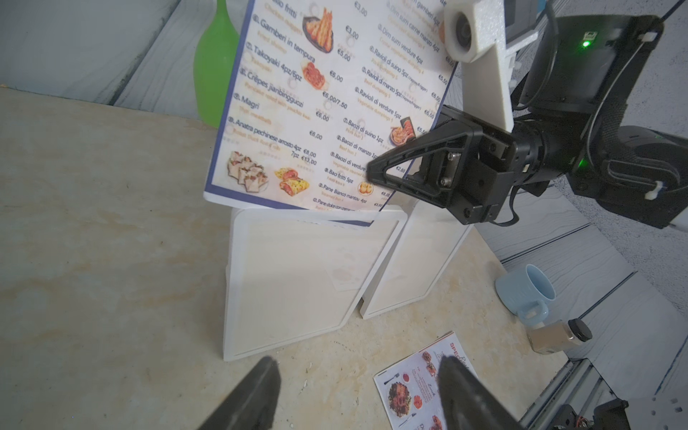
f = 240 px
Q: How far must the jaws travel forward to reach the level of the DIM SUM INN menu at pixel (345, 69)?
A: Looks like 11.4 centimeters.
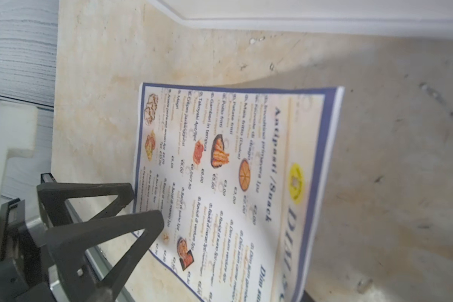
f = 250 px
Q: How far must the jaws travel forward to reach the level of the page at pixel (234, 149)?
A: Looks like 7.1 centimeters.
